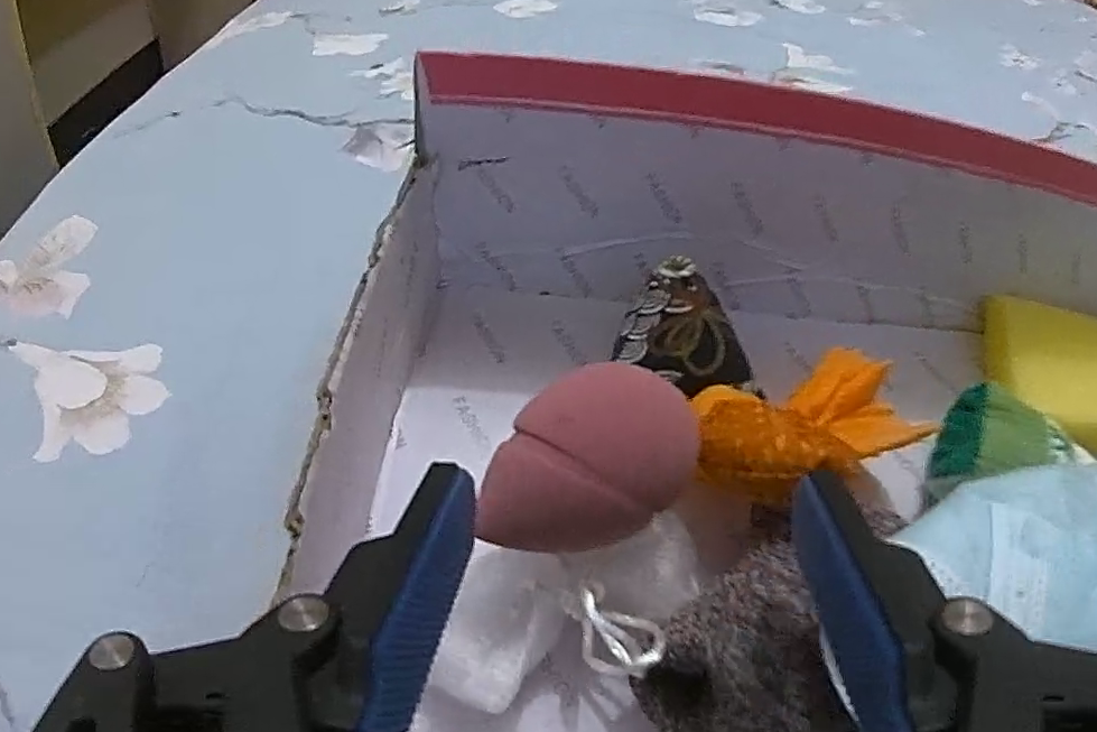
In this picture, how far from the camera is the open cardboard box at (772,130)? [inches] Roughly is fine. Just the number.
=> 8
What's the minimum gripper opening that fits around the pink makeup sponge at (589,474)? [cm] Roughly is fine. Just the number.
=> 4
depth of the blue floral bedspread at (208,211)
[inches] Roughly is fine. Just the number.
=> 11
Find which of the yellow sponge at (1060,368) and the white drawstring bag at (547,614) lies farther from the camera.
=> yellow sponge
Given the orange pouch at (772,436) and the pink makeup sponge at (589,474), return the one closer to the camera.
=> pink makeup sponge
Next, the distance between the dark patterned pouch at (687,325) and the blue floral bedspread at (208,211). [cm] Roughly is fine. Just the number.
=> 23
